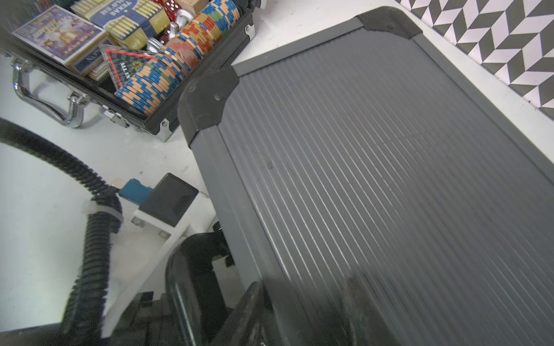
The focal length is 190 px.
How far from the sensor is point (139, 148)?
227 mm

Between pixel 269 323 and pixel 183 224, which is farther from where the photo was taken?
pixel 183 224

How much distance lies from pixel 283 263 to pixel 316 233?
0.022 metres

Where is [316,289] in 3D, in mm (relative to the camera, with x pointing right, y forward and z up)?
(18, 93, -51)

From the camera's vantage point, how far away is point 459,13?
311 millimetres

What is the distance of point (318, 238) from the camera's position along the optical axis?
9.8cm

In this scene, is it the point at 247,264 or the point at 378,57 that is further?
the point at 378,57

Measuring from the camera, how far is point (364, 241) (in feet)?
0.339

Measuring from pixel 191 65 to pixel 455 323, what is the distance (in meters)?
0.329

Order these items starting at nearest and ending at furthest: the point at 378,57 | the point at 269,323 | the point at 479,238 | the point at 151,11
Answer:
the point at 269,323
the point at 479,238
the point at 378,57
the point at 151,11

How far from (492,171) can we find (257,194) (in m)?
0.158

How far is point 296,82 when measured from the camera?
0.142 m

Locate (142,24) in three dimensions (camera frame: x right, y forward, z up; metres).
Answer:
(-0.182, 0.257, 0.187)

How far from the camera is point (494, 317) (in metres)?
0.100

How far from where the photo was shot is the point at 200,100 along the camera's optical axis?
131 mm

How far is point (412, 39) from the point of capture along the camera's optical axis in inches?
6.48

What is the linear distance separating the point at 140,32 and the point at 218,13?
0.108 meters

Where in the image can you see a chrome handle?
(45, 107)
